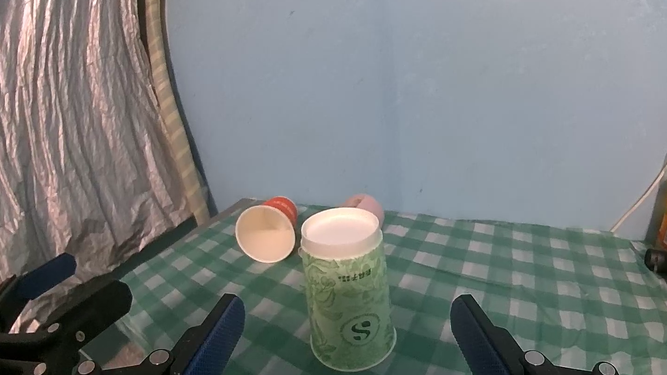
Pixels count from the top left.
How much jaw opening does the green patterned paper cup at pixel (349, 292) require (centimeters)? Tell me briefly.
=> Looks like 6.5 cm.
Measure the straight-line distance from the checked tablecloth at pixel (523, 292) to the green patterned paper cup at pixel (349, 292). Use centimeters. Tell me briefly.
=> It comes to 23.8 cm.
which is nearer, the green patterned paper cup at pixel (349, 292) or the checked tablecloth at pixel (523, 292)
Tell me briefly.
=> Looks like the green patterned paper cup.
